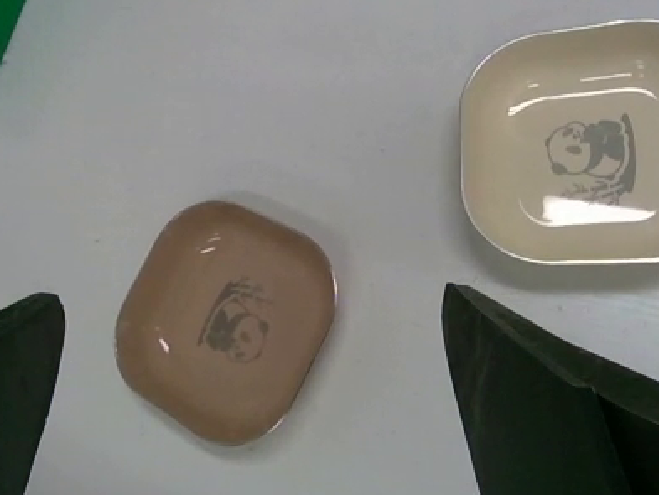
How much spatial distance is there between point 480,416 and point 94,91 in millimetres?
512

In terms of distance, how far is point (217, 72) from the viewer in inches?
20.30

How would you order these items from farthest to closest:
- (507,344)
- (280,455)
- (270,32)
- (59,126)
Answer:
(59,126)
(270,32)
(280,455)
(507,344)

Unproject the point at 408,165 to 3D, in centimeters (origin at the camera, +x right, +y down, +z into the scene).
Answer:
(5.2, -5.5, 44.4)

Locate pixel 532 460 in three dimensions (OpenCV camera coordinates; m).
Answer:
(0.030, 0.032, 0.103)

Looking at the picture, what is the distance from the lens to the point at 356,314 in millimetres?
431

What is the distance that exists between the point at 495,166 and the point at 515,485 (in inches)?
12.86

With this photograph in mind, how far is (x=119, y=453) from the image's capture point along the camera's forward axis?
18.10 inches

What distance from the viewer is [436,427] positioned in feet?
1.31

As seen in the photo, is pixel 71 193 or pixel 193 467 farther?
pixel 71 193

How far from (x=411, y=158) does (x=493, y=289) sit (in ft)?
0.33

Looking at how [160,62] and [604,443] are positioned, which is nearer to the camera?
[604,443]

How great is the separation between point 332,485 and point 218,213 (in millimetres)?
190

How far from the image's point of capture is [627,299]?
38.3 cm

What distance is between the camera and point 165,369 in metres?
0.45

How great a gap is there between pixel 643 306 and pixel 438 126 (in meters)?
0.16

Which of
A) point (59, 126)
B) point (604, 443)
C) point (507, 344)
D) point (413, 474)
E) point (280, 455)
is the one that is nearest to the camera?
point (604, 443)

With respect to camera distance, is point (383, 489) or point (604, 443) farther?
point (383, 489)

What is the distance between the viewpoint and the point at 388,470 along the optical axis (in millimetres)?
401

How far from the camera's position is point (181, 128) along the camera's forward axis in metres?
0.51

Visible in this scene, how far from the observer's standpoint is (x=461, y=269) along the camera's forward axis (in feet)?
1.37

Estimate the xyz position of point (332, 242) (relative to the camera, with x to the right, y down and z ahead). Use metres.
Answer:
(0.002, -0.004, 0.449)

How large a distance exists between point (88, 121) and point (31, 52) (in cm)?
11.6
